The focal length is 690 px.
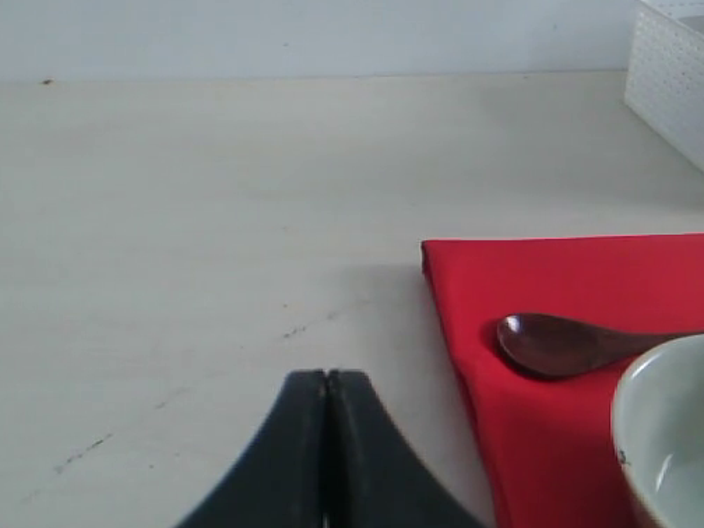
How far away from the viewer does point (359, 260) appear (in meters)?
0.444

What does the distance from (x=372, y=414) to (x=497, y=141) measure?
50.8 centimetres

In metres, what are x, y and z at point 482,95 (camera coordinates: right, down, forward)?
(0.124, -0.161, 0.657)

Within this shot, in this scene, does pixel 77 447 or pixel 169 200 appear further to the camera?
pixel 169 200

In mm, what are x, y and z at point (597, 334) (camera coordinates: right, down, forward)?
(124, 35, 358)

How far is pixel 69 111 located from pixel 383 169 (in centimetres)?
30.3

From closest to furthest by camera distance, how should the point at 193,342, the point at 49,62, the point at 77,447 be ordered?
the point at 77,447, the point at 193,342, the point at 49,62

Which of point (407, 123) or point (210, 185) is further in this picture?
point (407, 123)

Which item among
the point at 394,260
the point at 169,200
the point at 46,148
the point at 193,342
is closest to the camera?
the point at 193,342

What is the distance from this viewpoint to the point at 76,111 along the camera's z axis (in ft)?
2.037

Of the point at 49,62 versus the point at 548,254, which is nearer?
the point at 548,254

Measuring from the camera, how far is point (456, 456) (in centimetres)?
32.6

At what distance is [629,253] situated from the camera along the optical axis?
432 millimetres

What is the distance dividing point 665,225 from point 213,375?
0.322 m

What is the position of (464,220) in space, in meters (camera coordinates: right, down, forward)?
(0.078, -0.031, 0.481)

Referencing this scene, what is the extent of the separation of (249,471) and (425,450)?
0.302 metres

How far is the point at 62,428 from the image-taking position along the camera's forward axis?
0.340 metres

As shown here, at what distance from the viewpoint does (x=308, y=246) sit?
17.93 inches

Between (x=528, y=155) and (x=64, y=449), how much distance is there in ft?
1.323

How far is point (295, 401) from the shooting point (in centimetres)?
10.4

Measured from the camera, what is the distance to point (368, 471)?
0.279ft

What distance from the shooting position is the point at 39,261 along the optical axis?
1.441ft

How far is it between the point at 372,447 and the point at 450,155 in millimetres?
488
